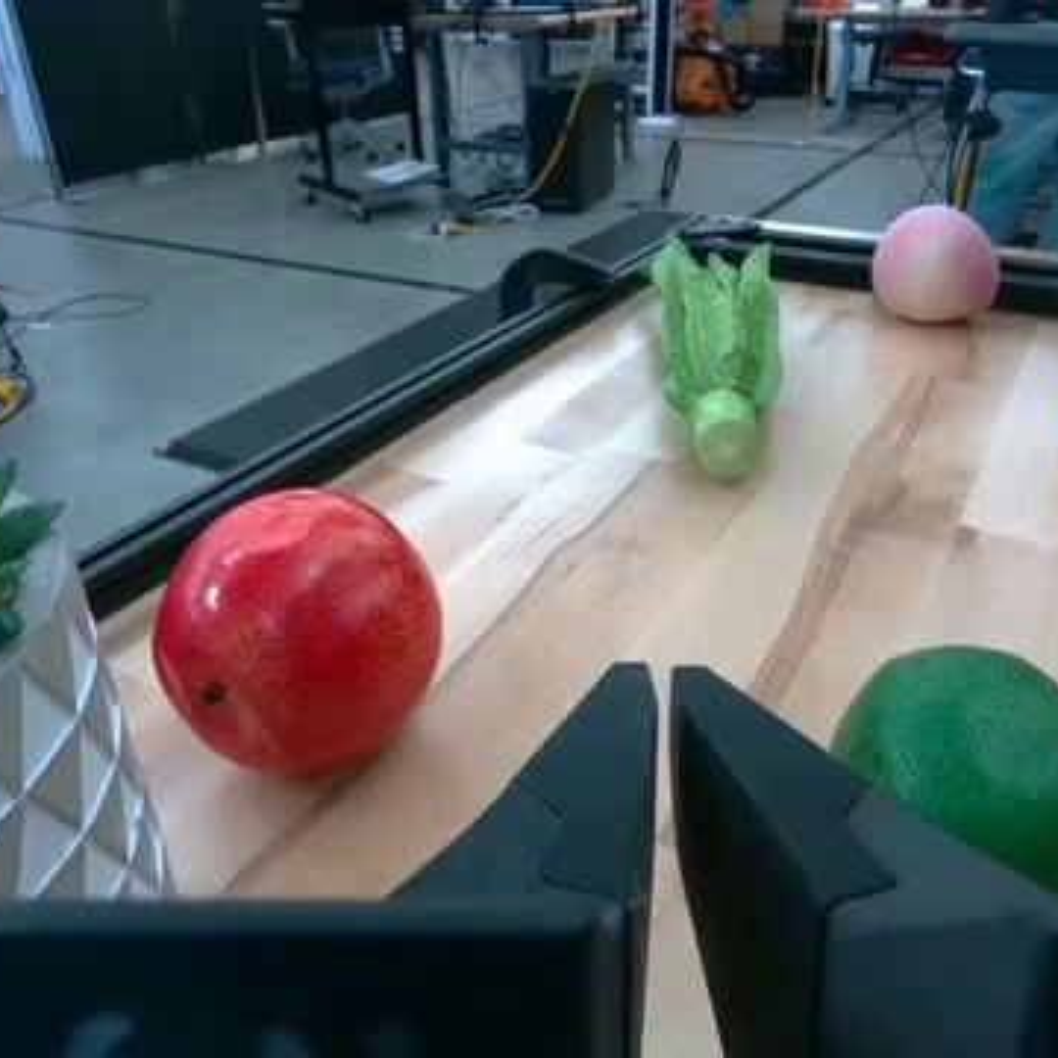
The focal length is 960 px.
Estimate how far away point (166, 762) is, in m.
0.292
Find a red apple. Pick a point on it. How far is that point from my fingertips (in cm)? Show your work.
Where the fingertips would meet: pixel (663, 708), depth ≈ 11.0 cm
Red apple: pixel (304, 612), depth ≈ 25.3 cm
Ahead = object depth - fingertip depth = 25.3 - 11.0 = 14.3 cm
Right of the fingertips ≈ -8.2 cm
Down from the fingertips ≈ 0.0 cm
Straight-line distance = √(ahead² + right² + down²) = √(14.3² + (-8.2)² + 0.0²) = 16.5 cm
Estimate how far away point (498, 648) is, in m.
0.339
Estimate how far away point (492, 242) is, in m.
4.199
